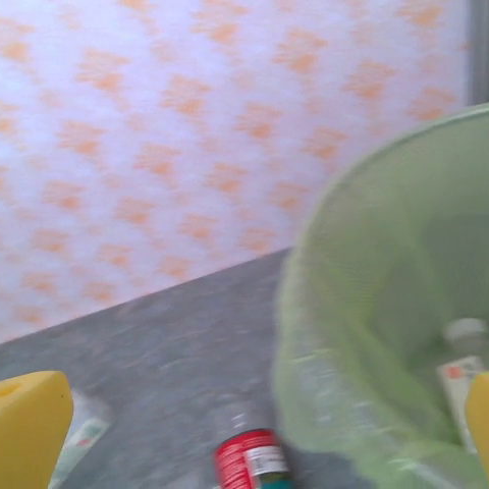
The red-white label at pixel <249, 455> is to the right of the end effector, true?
No.
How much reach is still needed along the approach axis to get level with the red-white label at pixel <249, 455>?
0.186 m forward.
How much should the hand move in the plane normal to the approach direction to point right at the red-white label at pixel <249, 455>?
0.019 m left / 0.284 m down.
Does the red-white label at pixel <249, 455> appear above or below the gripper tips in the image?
Below.
